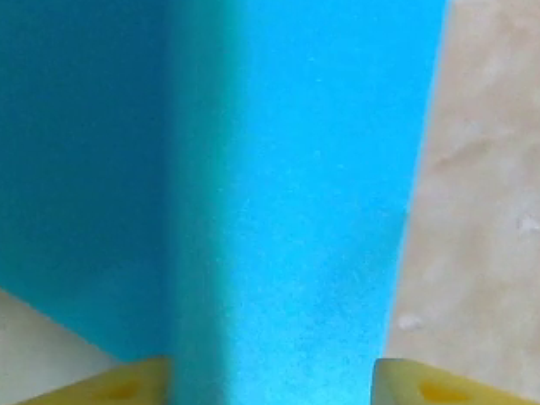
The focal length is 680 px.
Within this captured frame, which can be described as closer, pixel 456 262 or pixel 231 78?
pixel 231 78

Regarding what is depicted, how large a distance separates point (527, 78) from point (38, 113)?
13.5cm

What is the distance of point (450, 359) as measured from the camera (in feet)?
0.674

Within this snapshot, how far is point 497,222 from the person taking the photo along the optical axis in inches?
7.62

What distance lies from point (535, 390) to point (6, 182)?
22.3 centimetres

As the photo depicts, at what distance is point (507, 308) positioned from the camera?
0.710 ft

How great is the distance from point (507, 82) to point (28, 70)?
0.128m

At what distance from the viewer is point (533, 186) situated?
0.199m

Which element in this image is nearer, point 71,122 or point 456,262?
point 71,122

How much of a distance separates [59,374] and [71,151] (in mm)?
54

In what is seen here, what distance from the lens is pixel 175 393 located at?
0.080 metres

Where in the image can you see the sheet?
(303, 68)

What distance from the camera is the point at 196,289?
2.96 inches

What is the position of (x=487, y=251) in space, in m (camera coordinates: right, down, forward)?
(0.062, 0.014, 0.196)

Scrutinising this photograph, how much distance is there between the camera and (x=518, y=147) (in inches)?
7.31

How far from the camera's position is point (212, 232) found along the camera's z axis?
73 millimetres

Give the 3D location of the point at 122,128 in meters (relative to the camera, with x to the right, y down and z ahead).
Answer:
(-0.017, -0.008, 0.076)
